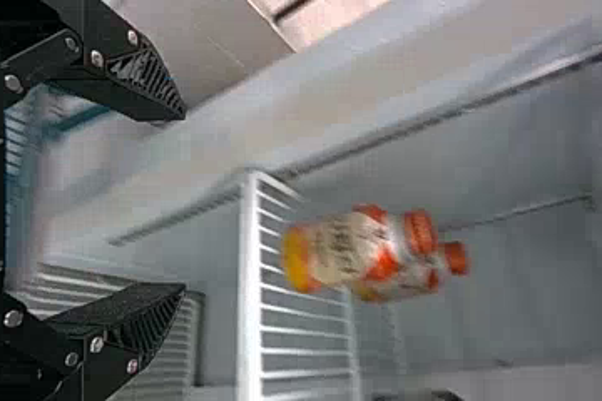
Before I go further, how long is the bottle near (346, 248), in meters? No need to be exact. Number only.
0.13
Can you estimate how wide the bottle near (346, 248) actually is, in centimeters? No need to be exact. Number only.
6
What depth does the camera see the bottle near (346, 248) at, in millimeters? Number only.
293
